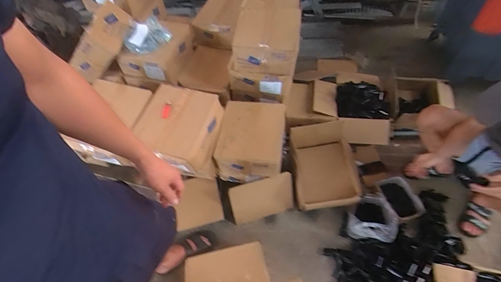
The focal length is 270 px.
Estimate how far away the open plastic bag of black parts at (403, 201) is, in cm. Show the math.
Edges: (386, 178), (416, 217)
Real span ≈ 25.6 cm
Span in pixels = √((416 − 386)² + (217 − 178)²) = 49 px
Distance = focal length × real span / span in pixels = 270 × 25.6 / 49 = 141.1 cm
